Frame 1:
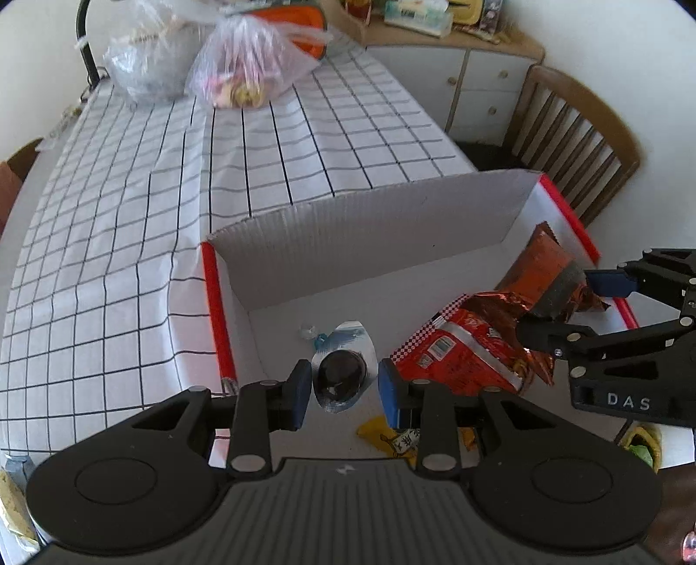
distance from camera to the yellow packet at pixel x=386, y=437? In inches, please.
8.6
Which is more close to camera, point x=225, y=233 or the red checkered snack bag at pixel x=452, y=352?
point x=225, y=233
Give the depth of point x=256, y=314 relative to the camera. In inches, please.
11.0
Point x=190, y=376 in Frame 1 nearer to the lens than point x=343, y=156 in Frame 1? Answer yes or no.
Yes
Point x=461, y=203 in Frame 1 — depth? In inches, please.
9.7
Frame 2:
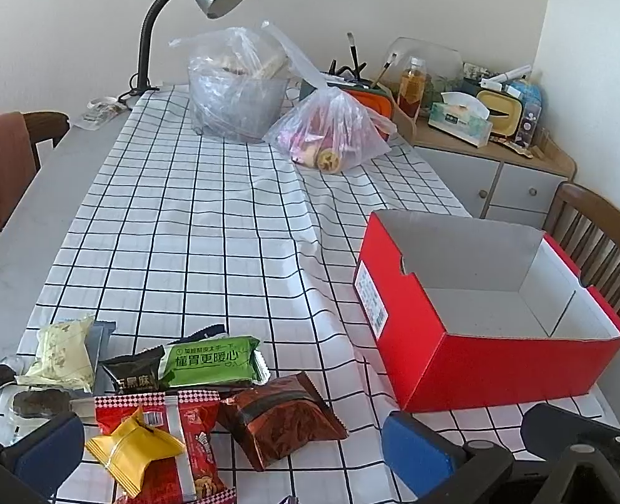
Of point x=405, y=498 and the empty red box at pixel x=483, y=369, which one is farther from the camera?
empty red box at pixel x=483, y=369
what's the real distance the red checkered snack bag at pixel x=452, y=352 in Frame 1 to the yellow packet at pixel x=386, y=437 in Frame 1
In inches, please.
3.3
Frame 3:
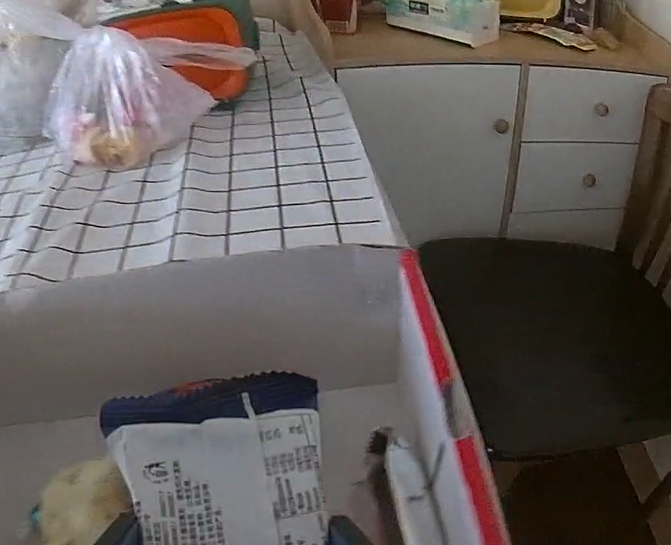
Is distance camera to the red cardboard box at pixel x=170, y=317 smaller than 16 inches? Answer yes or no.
Yes
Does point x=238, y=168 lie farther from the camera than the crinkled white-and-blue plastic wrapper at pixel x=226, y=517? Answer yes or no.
Yes
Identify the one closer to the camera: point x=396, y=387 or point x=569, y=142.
point x=396, y=387
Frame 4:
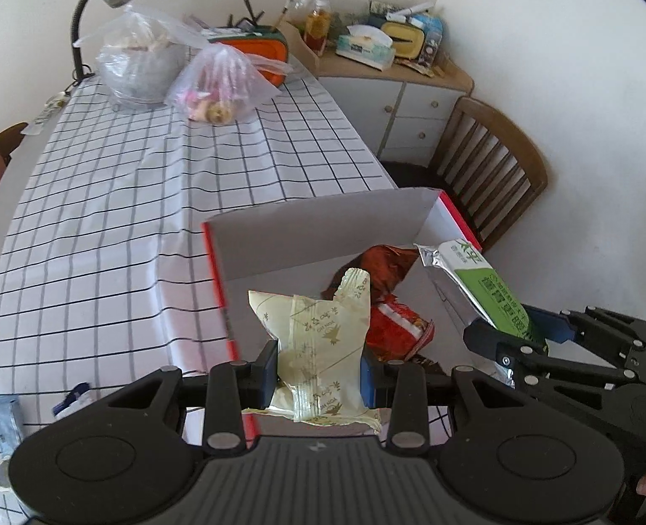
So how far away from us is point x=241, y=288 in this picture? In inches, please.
14.1
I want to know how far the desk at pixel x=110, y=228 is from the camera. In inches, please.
14.7
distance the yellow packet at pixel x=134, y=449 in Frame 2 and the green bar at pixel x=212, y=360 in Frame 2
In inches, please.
4.7
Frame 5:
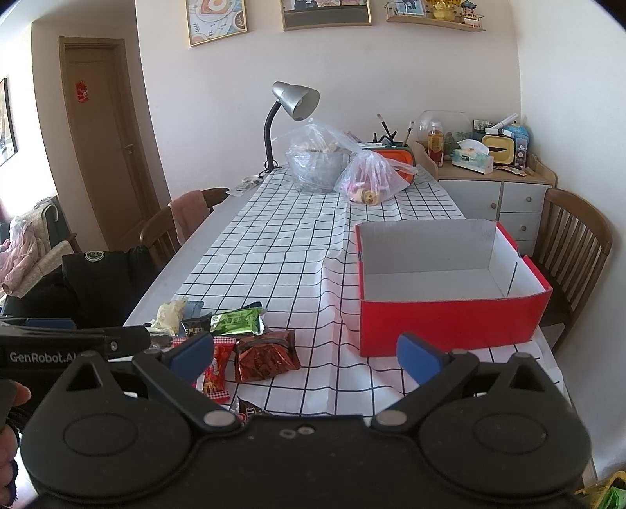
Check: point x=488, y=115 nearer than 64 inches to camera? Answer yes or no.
Yes
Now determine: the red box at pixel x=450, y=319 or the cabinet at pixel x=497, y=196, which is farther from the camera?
cabinet
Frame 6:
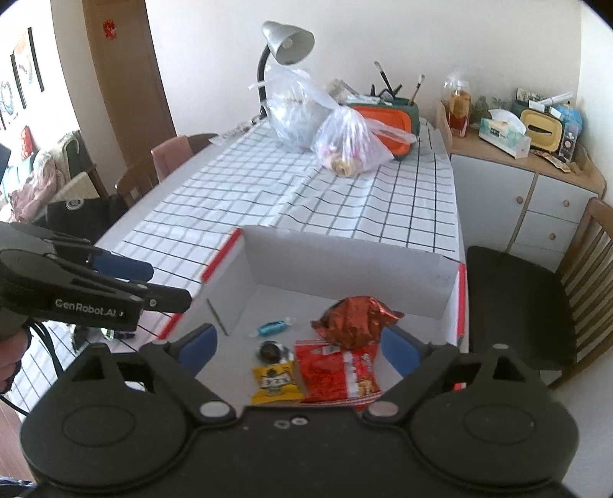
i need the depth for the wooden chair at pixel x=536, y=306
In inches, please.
25.8
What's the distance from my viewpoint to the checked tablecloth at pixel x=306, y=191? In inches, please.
23.4
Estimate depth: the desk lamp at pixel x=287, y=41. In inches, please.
25.0
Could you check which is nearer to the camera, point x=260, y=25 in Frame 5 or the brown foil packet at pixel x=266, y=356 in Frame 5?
brown foil packet at pixel x=266, y=356 in Frame 5
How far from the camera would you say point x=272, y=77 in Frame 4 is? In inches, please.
22.4
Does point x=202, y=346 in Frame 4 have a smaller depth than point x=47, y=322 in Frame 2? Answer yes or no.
Yes
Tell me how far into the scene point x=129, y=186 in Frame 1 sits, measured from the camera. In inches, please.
14.3
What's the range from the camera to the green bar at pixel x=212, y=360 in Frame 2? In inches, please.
15.4
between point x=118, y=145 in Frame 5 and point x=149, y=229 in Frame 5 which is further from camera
point x=118, y=145 in Frame 5
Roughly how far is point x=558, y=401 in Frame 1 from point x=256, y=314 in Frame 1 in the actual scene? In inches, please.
11.5
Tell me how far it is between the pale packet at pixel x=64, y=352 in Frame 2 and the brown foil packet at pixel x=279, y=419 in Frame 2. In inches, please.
7.3
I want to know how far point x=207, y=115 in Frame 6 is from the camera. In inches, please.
46.8
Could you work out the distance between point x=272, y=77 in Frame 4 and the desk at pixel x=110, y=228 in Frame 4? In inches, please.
17.2
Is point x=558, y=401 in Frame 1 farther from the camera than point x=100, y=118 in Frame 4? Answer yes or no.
No
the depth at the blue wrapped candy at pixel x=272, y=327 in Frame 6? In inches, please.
14.1
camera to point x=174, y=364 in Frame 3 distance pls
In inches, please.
13.4
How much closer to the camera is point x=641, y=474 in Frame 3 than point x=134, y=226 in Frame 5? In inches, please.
54.2
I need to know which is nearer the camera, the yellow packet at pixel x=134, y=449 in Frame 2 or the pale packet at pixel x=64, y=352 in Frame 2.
yellow packet
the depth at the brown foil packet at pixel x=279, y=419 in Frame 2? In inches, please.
13.7
